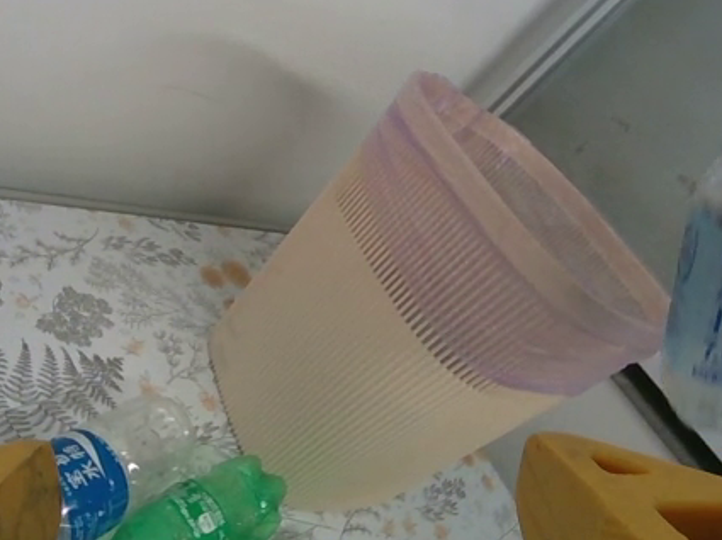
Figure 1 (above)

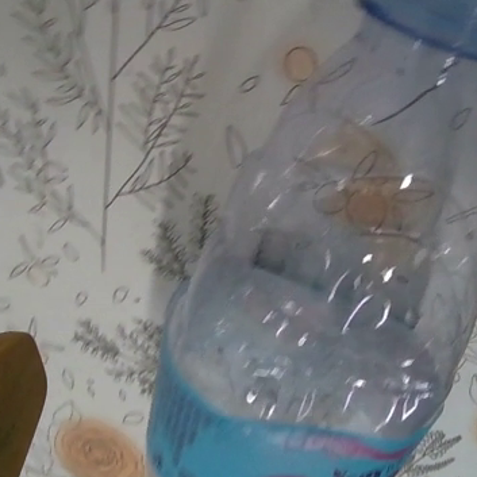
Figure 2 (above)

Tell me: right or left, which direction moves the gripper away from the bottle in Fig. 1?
right
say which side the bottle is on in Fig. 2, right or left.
right
